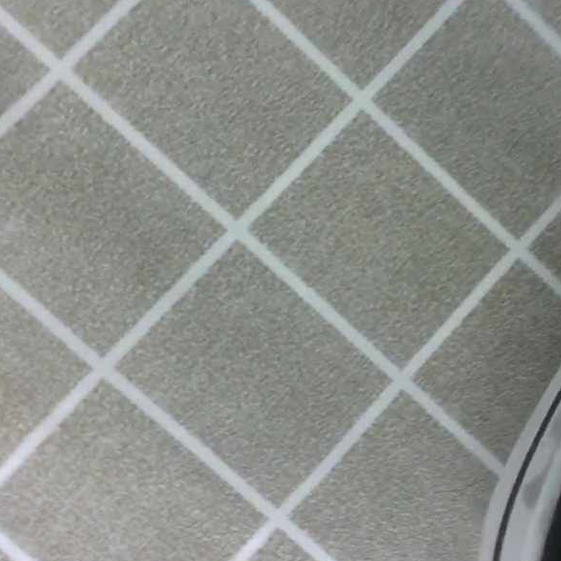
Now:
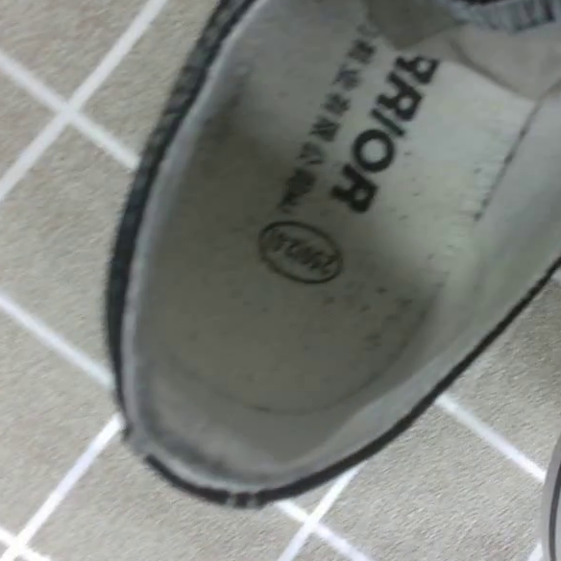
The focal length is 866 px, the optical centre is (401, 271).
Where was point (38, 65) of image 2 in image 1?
[385, 336]
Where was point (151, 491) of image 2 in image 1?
out of view
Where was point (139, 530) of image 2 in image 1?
out of view
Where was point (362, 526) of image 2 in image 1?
out of view
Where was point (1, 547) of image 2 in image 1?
out of view
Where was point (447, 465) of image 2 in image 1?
out of view
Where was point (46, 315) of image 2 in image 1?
out of view
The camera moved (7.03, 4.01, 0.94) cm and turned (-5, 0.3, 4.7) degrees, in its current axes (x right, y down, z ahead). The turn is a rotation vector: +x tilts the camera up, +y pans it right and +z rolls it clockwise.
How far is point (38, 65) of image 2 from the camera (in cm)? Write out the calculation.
In image 1: (385, 336)
Lens distortion: small
With the camera's turn undone = (385, 336) rotated by (5, -0.3, -4.7) degrees = (383, 262)
Disparity in x = 383 − 38 = 345 px
Pixels from centre = 383 − 401 = -18 px
Depth = (focal length × move right − pixels from centre × move ahead) ÷ disparity = (866 × 7.03 − (-18) × 0.94) ÷ 345 = (6087.98 − (-16.92)) ÷ 345 = 6104.9 ÷ 345 = 17.7 cm
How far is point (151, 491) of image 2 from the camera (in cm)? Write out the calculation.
In image 1: out of view, so can't triangulate
Depth by eye ≈ 18.6 cm
